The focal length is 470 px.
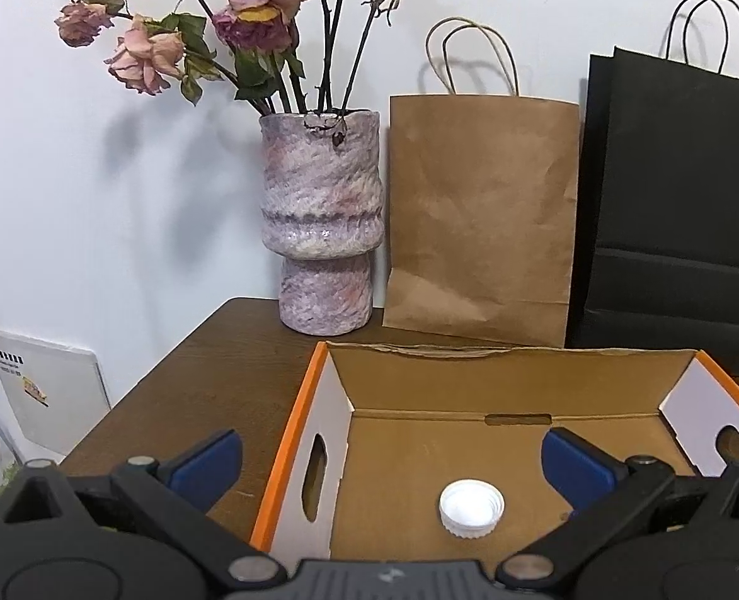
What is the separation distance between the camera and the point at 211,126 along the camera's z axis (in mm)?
577

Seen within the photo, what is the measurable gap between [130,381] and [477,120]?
2.409 feet

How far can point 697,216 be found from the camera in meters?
0.384

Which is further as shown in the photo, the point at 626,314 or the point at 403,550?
the point at 626,314

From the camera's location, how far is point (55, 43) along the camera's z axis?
566 mm

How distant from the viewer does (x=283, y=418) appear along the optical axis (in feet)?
1.274

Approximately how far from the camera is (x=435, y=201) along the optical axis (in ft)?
1.640

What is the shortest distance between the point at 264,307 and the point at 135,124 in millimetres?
342

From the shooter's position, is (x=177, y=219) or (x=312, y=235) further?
(x=177, y=219)

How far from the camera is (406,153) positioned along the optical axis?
0.502 m

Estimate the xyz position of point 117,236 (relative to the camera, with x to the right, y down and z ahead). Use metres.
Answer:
(-0.407, -0.105, 0.677)

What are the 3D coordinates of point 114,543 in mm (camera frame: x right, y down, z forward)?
(-40, 37, 58)

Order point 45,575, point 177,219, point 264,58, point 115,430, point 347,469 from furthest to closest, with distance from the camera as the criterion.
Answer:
point 177,219
point 264,58
point 115,430
point 347,469
point 45,575

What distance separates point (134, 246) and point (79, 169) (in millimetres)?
171

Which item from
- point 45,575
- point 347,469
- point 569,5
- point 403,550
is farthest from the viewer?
point 569,5

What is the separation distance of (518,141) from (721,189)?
0.223 m

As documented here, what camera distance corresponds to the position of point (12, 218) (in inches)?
28.31

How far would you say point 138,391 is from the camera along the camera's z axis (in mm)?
418

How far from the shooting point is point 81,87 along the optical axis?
0.590 m

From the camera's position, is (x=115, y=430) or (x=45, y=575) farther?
(x=115, y=430)

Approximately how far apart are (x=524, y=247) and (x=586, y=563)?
1.470 ft

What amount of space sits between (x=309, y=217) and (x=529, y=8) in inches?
13.73

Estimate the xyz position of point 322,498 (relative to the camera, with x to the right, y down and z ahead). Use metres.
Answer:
(-0.031, 0.124, 0.275)
